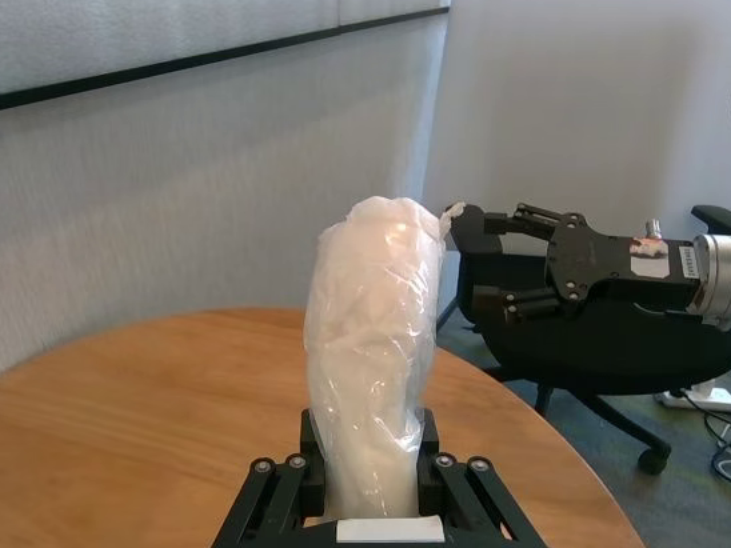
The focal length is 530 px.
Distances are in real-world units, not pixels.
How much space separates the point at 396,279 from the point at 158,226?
514mm

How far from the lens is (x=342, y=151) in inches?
36.81

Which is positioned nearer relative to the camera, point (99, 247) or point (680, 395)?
point (99, 247)

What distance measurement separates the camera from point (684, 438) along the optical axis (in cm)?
144.5

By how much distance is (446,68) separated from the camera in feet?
3.780

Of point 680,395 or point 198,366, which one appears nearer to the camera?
point 198,366

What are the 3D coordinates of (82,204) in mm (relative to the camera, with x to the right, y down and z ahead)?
(-286, -70, 510)

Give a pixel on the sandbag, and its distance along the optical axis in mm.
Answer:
(371, 352), 156 mm

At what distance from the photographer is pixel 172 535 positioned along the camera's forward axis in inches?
13.81

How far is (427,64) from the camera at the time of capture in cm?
114.2

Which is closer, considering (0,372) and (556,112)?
(0,372)

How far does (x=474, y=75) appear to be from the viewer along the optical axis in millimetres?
1139

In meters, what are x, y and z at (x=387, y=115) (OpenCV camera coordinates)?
(0.043, -0.315, 1.046)

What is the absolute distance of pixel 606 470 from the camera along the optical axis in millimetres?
1346

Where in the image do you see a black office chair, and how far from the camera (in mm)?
[608, 343], 964 mm

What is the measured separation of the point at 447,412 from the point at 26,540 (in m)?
0.330

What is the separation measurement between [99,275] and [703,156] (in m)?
1.112

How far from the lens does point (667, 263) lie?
15.31 inches

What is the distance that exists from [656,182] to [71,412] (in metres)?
1.137
